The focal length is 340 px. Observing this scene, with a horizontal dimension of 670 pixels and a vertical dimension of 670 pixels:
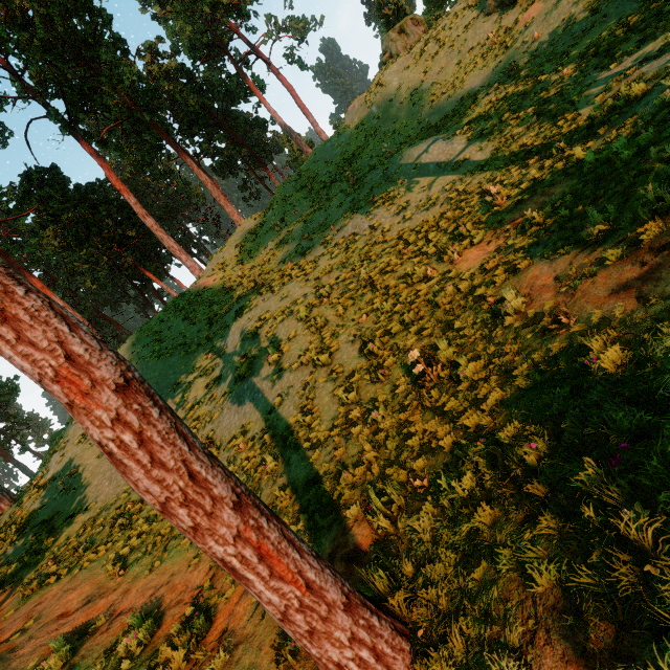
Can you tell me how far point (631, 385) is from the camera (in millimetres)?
3213

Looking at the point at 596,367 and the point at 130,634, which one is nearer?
the point at 596,367

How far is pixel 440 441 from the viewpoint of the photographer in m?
4.98

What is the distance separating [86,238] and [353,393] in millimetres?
38763

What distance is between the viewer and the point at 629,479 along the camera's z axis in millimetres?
2475

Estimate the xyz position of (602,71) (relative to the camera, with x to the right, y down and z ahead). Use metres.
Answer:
(9.49, -9.35, 11.89)

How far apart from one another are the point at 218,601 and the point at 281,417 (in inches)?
167

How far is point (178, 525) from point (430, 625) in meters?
2.57

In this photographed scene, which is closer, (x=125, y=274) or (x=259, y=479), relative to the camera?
(x=259, y=479)

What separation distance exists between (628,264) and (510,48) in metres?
20.4

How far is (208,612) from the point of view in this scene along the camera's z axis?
5684mm

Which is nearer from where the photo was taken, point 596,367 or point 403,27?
point 596,367

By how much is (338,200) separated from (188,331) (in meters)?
11.5

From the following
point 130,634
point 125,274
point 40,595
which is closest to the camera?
point 130,634

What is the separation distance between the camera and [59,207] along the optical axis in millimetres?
34375

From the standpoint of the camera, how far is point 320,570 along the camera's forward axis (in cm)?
318

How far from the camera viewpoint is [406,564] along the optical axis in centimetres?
404

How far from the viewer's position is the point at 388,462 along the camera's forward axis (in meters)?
5.58

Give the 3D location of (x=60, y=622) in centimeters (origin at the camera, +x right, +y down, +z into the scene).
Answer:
(-613, 641, 747)

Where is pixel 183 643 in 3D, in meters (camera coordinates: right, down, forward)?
(-2.37, 4.82, 5.24)

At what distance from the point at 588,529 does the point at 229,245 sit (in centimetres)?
2927

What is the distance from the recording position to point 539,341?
4.96 meters

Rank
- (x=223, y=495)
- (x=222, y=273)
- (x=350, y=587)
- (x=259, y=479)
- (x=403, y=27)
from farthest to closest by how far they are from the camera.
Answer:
1. (x=403, y=27)
2. (x=222, y=273)
3. (x=259, y=479)
4. (x=350, y=587)
5. (x=223, y=495)
